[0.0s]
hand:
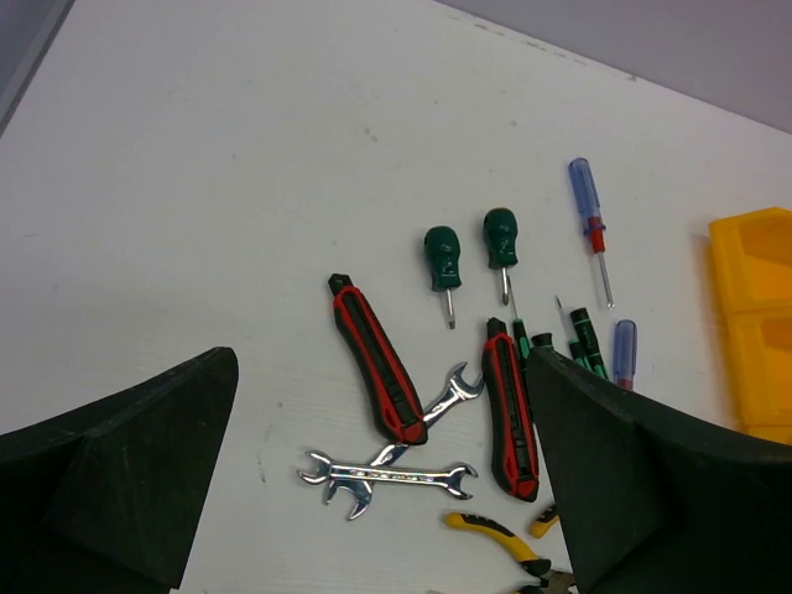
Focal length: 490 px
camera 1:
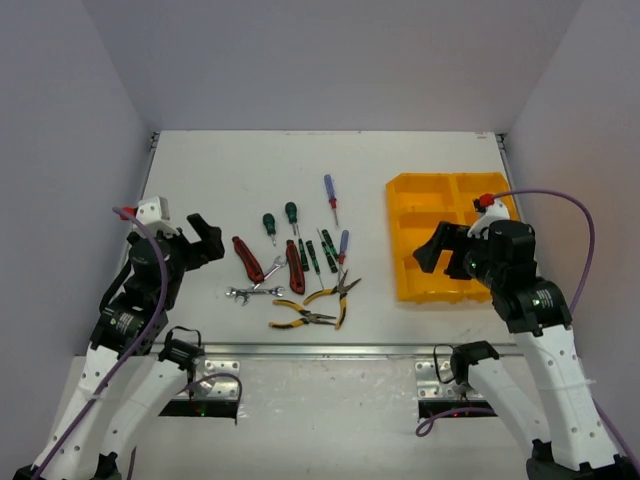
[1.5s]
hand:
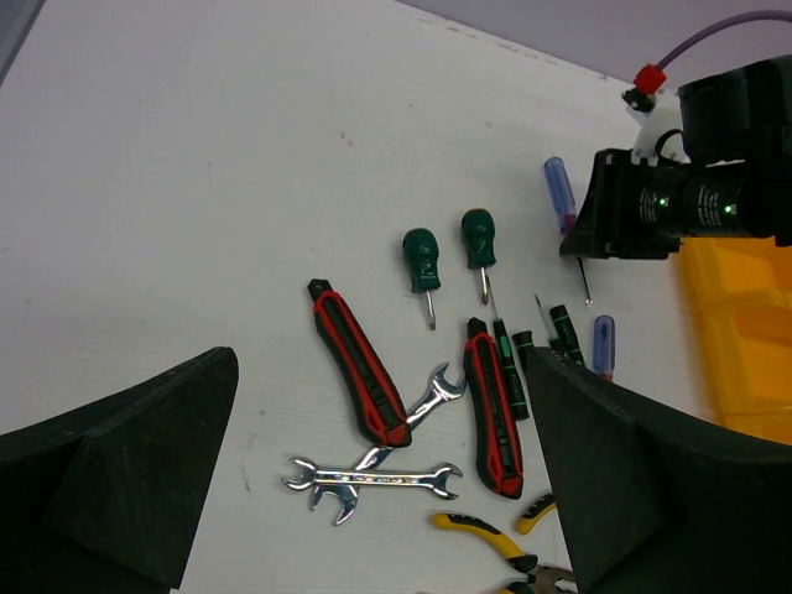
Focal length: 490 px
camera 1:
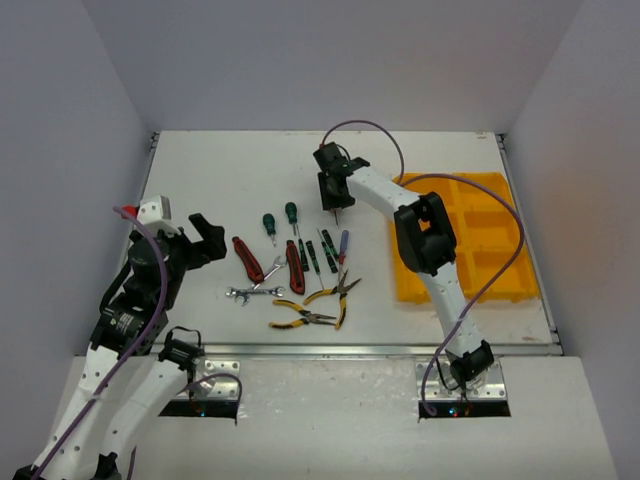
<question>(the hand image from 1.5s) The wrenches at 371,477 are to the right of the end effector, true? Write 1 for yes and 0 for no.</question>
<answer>0</answer>
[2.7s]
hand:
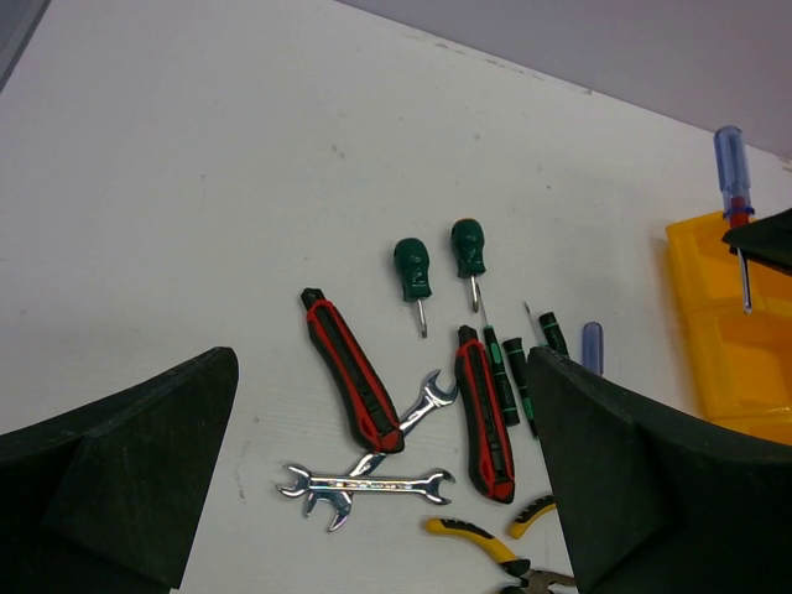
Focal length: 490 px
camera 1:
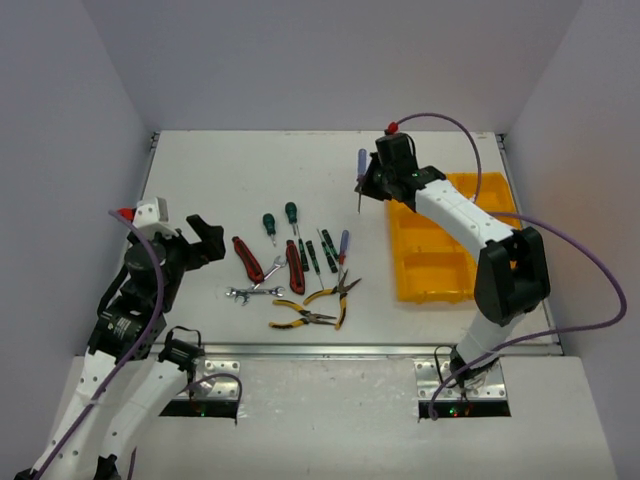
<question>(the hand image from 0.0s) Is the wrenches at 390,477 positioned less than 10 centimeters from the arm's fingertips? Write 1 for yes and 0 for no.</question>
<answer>0</answer>
